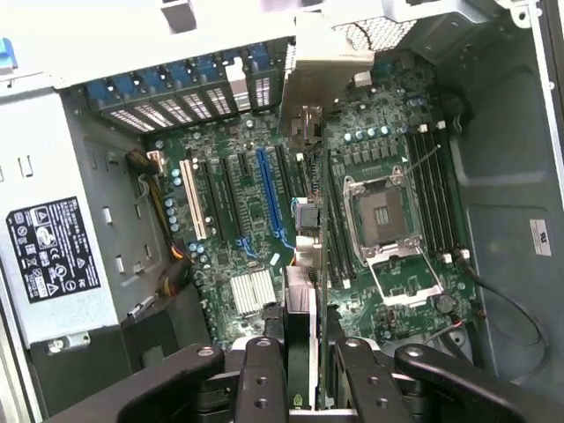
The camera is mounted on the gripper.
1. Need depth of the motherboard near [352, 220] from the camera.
38.4 cm
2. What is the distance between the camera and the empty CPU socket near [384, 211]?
38.7 cm
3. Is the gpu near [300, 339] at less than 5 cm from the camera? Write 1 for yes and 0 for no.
0
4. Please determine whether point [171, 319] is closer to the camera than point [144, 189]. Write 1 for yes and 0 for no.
1
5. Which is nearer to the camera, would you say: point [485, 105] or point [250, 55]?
point [250, 55]
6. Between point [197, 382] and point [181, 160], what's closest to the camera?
point [197, 382]
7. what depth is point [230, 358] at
10.7 cm
